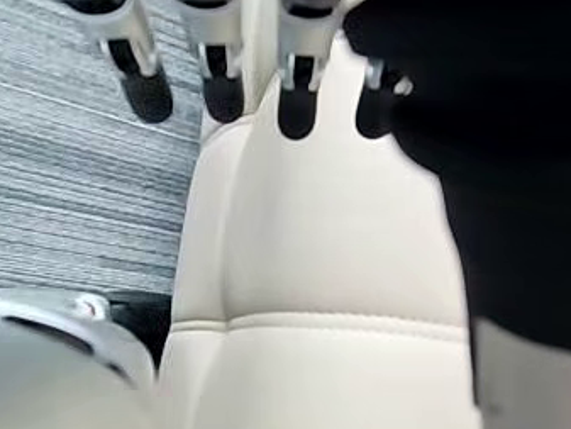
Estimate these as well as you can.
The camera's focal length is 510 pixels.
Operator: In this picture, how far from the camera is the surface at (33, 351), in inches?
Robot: 6.6 in.
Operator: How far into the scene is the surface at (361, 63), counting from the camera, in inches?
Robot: 13.3 in.
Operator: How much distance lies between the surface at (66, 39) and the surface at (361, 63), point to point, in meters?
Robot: 0.428 m.
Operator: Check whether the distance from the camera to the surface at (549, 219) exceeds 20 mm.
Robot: Yep.
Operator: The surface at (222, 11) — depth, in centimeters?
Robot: 13.2 cm.
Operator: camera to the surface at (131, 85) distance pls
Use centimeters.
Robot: 16.3 cm.
